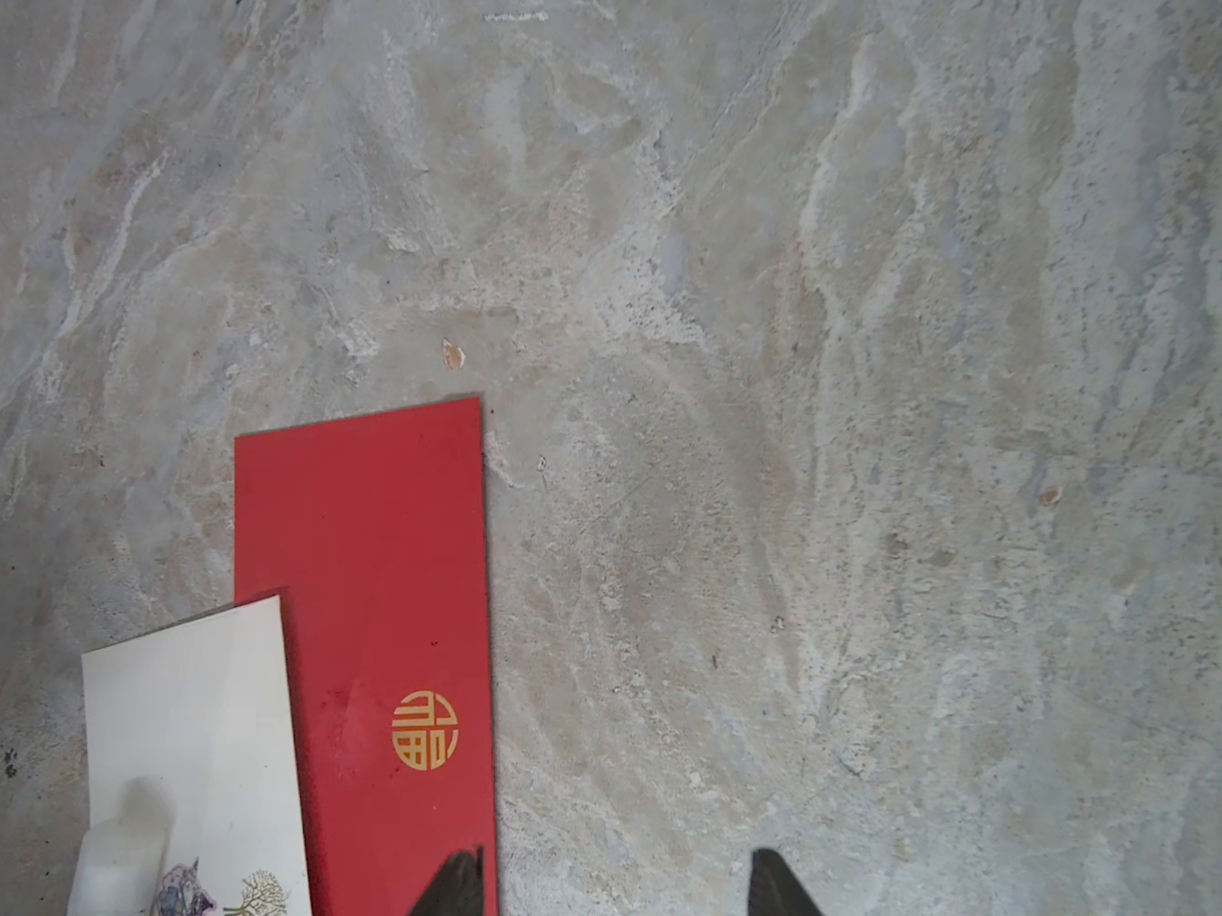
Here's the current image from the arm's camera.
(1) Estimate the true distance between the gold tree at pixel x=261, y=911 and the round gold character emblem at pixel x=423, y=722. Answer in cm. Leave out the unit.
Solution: 9.3
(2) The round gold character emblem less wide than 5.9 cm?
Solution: yes
